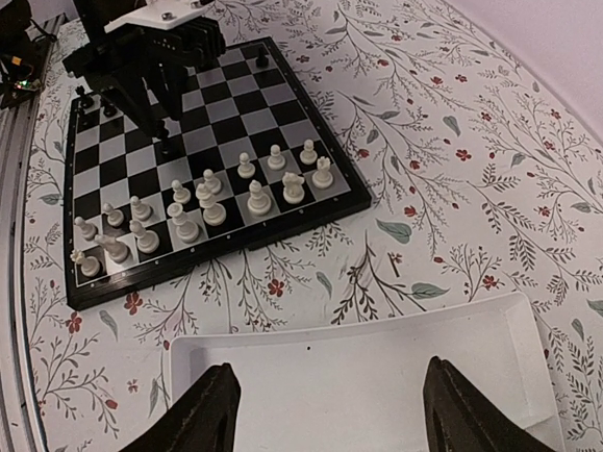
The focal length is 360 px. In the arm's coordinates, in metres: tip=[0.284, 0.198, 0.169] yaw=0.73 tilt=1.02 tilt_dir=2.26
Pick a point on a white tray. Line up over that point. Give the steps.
White tray: at (330, 388)
Where the gripper would land: (317, 397)
Offset right in the image ≈ 0.010 m
Offset up in the image ≈ 0.006 m
Image right, in the arm's axes = (cos(yaw), sin(yaw)) = (cos(0.73), sin(0.73)) = (0.745, 0.667)
Image up, in the arm's axes = (-sin(yaw), cos(yaw)) = (-0.667, 0.745)
Move = offset right * image right + offset up * image up = 0.010 * (0.745, 0.667) + 0.006 * (-0.667, 0.745) = (0.003, 0.011) m
Goal = tip + move = (0.284, 0.198) + (0.003, 0.011) = (0.287, 0.209) m
Distance to move = sqrt(0.003^2 + 0.011^2) = 0.011 m
Lined up before the move (within 0.02 m)? 0.011 < 0.02, so yes
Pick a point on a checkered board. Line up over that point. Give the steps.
Checkered board: at (243, 107)
Where the gripper would land: (317, 397)
Offset right in the image ≈ -0.076 m
Offset up in the image ≈ 0.272 m
Image right, in the arm's axes = (cos(yaw), sin(yaw)) = (cos(0.73), sin(0.73)) = (0.745, 0.667)
Image up, in the arm's axes = (-sin(yaw), cos(yaw)) = (-0.667, 0.745)
Move = offset right * image right + offset up * image up = -0.076 * (0.745, 0.667) + 0.272 * (-0.667, 0.745) = (-0.238, 0.152) m
Goal = tip + move = (0.284, 0.198) + (-0.238, 0.152) = (0.046, 0.350) m
Distance to move = sqrt((-0.238)^2 + 0.152^2) = 0.282 m
Lined up before the move (within 0.02 m)? 0.282 >= 0.02, so no
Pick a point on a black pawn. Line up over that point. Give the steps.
Black pawn: at (261, 61)
Where the gripper would land: (317, 397)
Offset right in the image ≈ -0.064 m
Offset up in the image ≈ 0.351 m
Image right, in the arm's axes = (cos(yaw), sin(yaw)) = (cos(0.73), sin(0.73)) = (0.745, 0.667)
Image up, in the arm's axes = (-sin(yaw), cos(yaw)) = (-0.667, 0.745)
Move = offset right * image right + offset up * image up = -0.064 * (0.745, 0.667) + 0.351 * (-0.667, 0.745) = (-0.282, 0.219) m
Goal = tip + move = (0.284, 0.198) + (-0.282, 0.219) = (0.002, 0.417) m
Distance to move = sqrt((-0.282)^2 + 0.219^2) = 0.357 m
Lined up before the move (within 0.02 m)? 0.357 >= 0.02, so no
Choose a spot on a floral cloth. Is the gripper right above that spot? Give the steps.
Floral cloth: at (502, 199)
Where the gripper would land: (317, 397)
Offset right in the image ≈ 0.189 m
Offset up in the image ≈ 0.171 m
Image right, in the arm's axes = (cos(yaw), sin(yaw)) = (cos(0.73), sin(0.73)) = (0.745, 0.667)
Image up, in the arm's axes = (-sin(yaw), cos(yaw)) = (-0.667, 0.745)
Move = offset right * image right + offset up * image up = 0.189 * (0.745, 0.667) + 0.171 * (-0.667, 0.745) = (0.027, 0.253) m
Goal = tip + move = (0.284, 0.198) + (0.027, 0.253) = (0.311, 0.451) m
Distance to move = sqrt(0.027^2 + 0.253^2) = 0.254 m
Lined up (within 0.02 m)? 0.254 >= 0.02, so no
